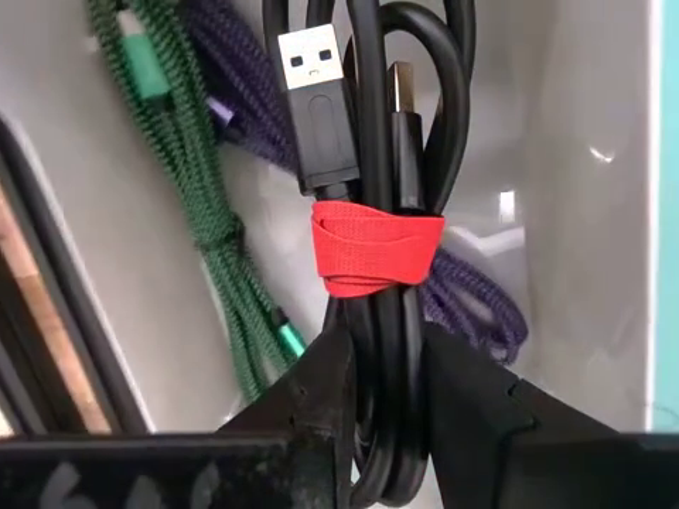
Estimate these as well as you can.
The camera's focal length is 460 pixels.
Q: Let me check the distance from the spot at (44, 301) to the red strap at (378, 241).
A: 18.9 cm.
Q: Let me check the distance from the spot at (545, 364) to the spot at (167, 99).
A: 16.5 cm.
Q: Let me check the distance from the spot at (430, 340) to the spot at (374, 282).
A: 1.7 cm.
